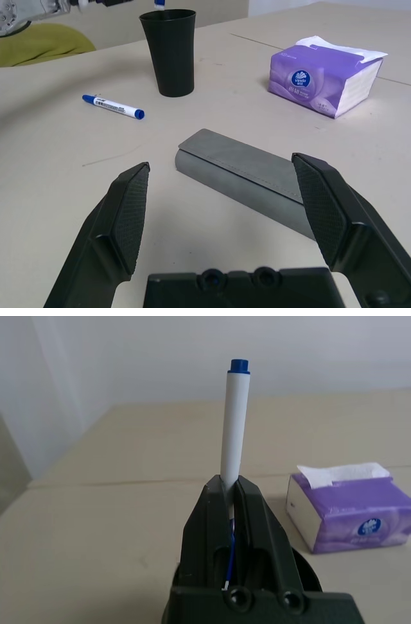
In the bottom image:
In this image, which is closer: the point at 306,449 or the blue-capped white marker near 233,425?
blue-capped white marker near 233,425

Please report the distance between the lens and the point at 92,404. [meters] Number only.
1.04

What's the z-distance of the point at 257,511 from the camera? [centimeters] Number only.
10

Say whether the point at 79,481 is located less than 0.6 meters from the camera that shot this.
Yes

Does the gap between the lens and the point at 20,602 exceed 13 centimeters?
Yes

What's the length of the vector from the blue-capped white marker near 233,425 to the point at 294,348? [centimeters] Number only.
99

